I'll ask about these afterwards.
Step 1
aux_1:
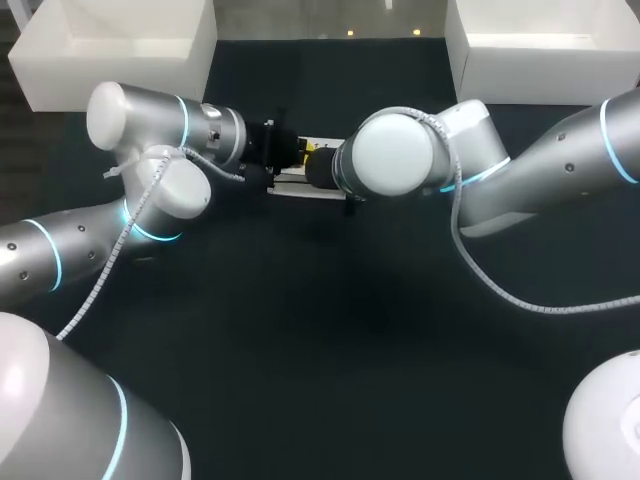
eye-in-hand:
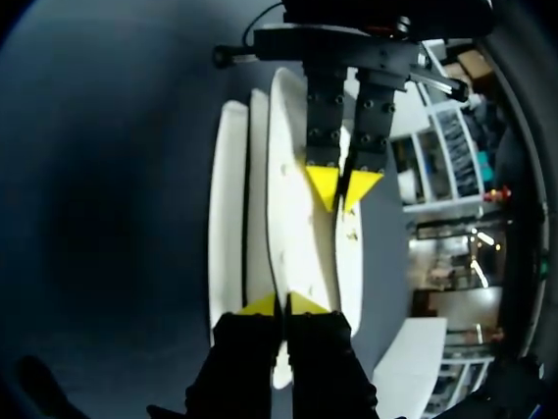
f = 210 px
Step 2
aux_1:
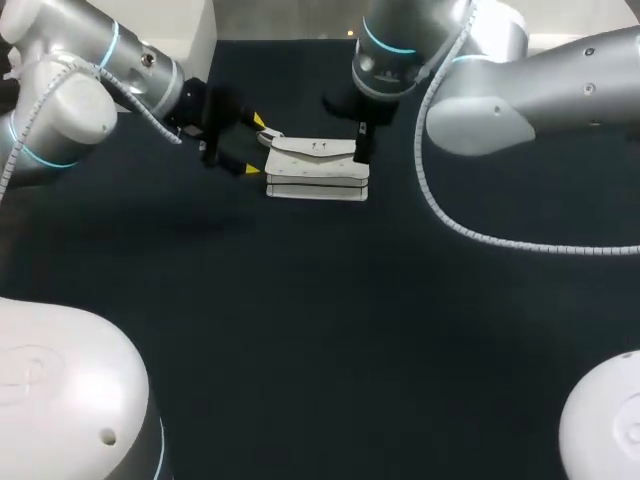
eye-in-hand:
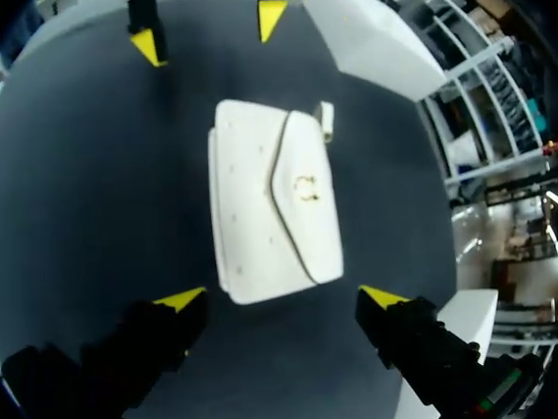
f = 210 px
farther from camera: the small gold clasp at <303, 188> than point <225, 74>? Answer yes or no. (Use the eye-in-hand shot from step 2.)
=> no
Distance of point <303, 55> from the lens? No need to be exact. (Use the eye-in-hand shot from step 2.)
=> 0.34 metres
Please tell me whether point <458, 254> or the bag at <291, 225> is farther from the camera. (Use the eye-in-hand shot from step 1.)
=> point <458, 254>
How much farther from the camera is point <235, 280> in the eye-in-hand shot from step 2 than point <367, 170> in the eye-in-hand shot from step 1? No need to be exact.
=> 0.04 metres
